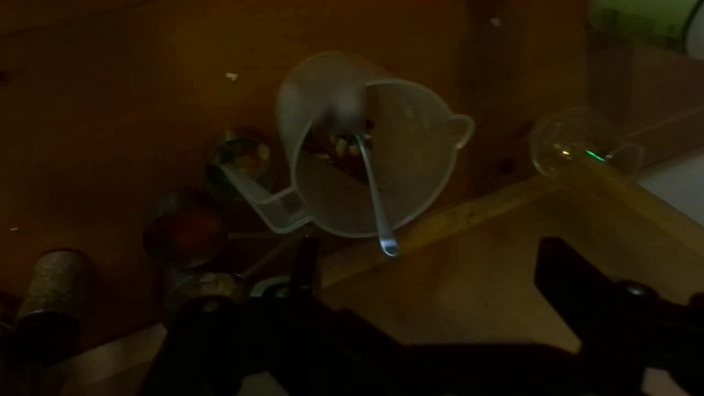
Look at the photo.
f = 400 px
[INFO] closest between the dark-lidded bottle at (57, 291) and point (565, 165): dark-lidded bottle at (57, 291)
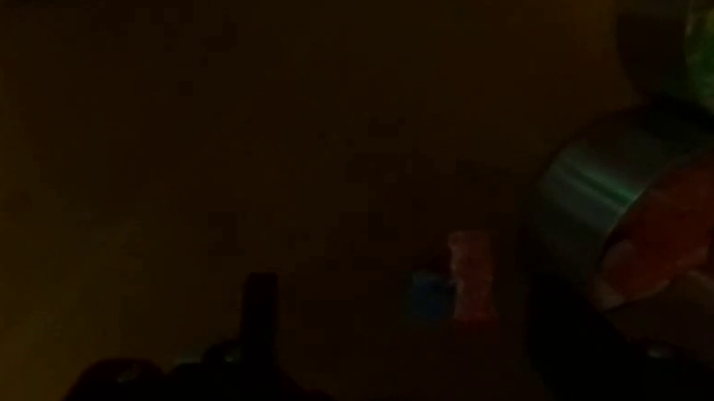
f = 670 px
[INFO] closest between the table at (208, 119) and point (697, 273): table at (208, 119)
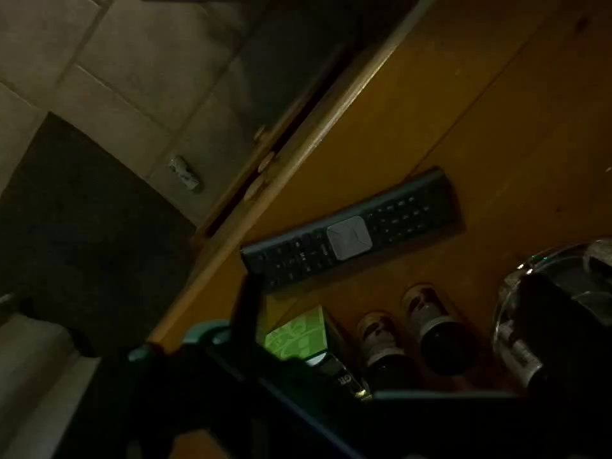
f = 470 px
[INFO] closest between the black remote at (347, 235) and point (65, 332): black remote at (347, 235)
